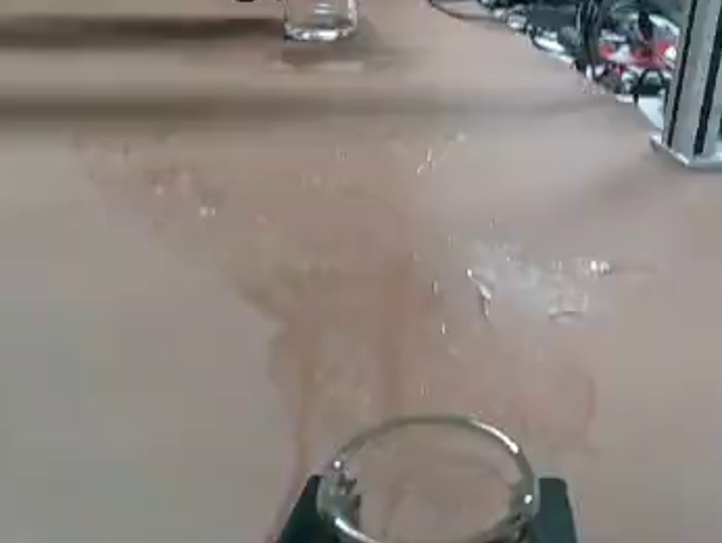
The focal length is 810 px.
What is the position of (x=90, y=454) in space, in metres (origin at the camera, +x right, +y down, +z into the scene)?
(-0.112, 0.077, 0.366)

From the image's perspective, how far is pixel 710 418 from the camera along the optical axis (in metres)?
0.378

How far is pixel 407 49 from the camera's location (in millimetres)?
1090

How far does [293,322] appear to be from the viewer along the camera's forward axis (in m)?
0.459

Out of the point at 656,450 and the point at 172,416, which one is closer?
the point at 656,450

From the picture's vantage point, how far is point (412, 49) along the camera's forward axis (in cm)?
109.0

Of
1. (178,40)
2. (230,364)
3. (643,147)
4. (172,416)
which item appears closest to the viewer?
(172,416)

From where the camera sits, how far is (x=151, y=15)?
3.987 feet

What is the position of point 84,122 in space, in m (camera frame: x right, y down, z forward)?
(-0.246, -0.136, 0.768)

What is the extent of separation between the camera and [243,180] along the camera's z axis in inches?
25.43

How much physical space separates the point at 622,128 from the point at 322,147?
0.313 metres

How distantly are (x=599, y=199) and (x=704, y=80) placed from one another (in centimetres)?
16.2

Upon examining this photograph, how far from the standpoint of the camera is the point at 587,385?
406 mm

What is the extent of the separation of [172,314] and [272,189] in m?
0.190

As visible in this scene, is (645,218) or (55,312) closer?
(55,312)

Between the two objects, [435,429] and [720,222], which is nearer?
[435,429]

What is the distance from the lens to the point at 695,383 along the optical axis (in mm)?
405

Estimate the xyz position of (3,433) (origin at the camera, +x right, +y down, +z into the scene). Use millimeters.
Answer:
(-152, 69, 379)

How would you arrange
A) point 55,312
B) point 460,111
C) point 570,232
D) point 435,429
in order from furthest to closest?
point 460,111
point 570,232
point 55,312
point 435,429

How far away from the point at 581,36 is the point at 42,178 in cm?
78.1

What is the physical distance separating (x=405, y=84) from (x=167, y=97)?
258 mm

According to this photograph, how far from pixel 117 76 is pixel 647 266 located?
24.89 inches

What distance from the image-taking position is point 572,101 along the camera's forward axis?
881 mm
